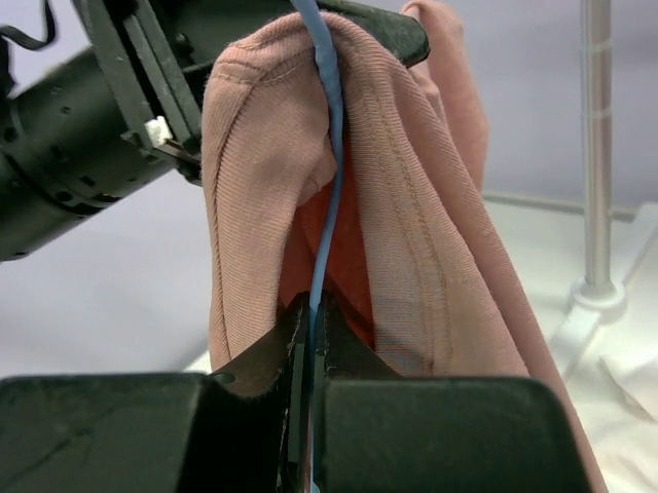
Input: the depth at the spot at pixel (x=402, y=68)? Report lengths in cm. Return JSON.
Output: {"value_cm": 11.2}
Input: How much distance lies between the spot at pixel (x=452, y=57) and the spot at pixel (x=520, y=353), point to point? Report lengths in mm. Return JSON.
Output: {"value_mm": 115}
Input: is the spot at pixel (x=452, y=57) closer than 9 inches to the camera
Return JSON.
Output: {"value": true}
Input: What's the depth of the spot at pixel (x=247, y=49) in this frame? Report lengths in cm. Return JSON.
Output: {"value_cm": 9.9}
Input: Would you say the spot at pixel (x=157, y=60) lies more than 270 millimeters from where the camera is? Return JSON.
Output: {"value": false}
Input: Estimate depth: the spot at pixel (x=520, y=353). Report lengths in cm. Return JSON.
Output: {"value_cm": 13.7}
